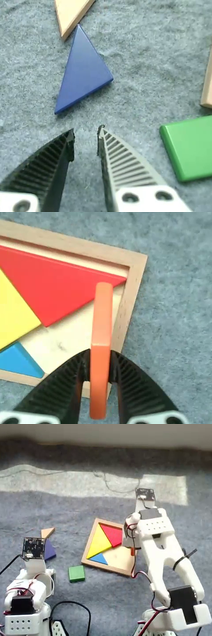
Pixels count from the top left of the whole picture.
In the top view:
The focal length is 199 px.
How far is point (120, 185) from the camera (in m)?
0.082
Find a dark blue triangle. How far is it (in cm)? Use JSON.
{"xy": [82, 72], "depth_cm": 13.7}
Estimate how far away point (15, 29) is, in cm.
15.4
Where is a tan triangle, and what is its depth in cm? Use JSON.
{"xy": [71, 13], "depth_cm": 14.4}
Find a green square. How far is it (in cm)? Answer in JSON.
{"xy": [195, 146], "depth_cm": 12.4}
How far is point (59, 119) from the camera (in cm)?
14.2
